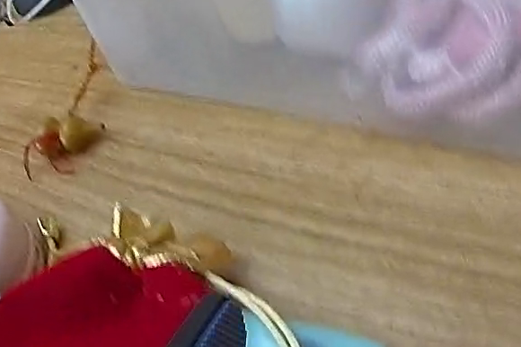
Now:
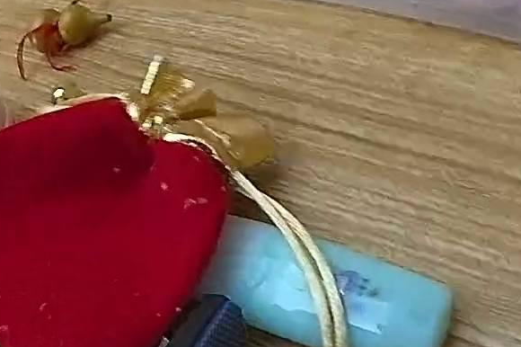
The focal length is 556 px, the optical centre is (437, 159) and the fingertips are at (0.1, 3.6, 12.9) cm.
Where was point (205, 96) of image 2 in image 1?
[167, 229]
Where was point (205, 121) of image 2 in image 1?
[177, 244]
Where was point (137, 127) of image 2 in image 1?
[121, 262]
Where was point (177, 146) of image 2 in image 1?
[159, 268]
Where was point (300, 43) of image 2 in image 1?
[267, 152]
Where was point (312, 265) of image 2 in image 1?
[281, 336]
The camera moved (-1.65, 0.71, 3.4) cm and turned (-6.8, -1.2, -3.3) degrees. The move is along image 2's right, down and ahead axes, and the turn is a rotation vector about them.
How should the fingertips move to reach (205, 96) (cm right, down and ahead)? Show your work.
In image 1: (167, 229)
Lens distortion: too large to triangulate
Depth ≈ 14.1 cm
Right of the camera ≈ -6.3 cm
Down from the camera ≈ -1.7 cm
Offset = (right, down, depth) − fingertips = (-6.3, -1.7, 14.1) − (0.1, 3.6, 12.9) = (-6.4, -5.3, 1.2) cm
Between the fingers? no
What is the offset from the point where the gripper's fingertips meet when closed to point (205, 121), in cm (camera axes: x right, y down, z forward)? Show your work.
In image 1: (177, 244)
Lens distortion: too large to triangulate
Depth ≈ 13.5 cm
Right of the camera ≈ -6.0 cm
Down from the camera ≈ -1.0 cm
Offset = (right, down, depth) − fingertips = (-6.0, -1.0, 13.5) − (0.1, 3.6, 12.9) = (-6.1, -4.6, 0.6) cm
Between the fingers? no
